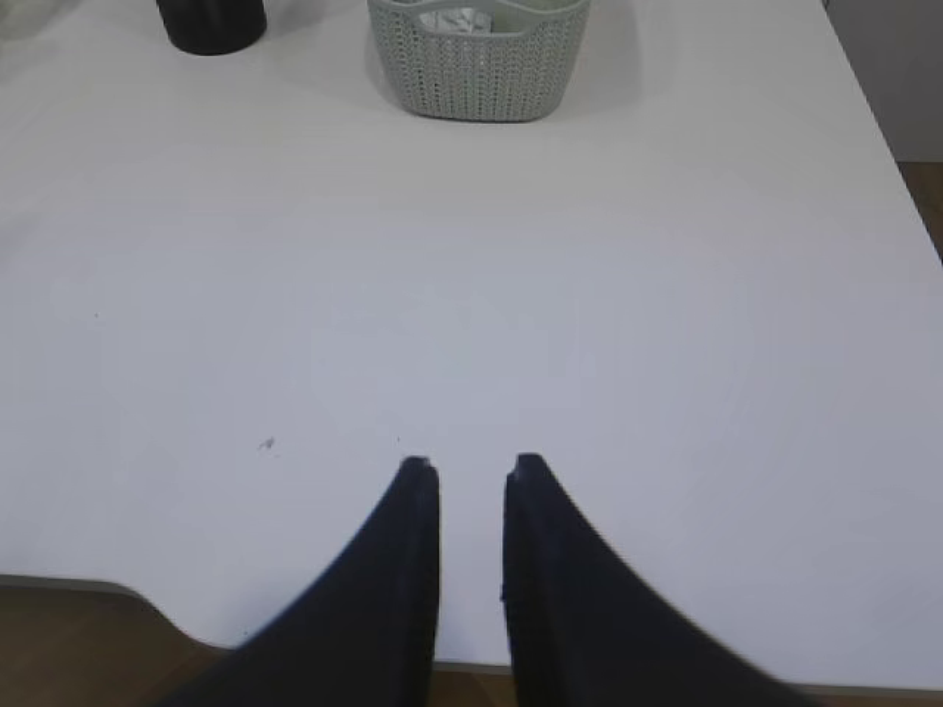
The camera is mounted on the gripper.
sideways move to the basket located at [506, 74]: right 3 centimetres
